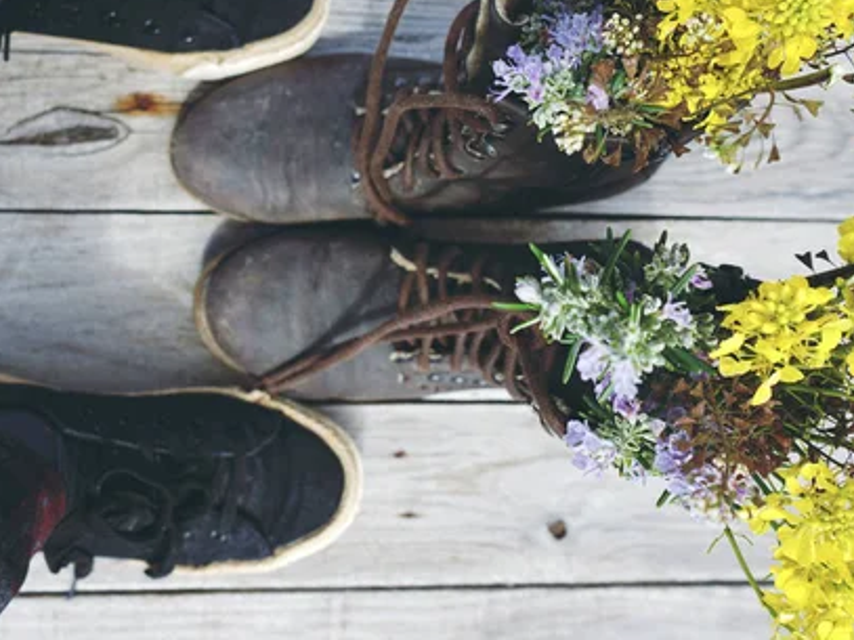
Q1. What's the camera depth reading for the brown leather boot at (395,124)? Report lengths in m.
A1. 0.737 m

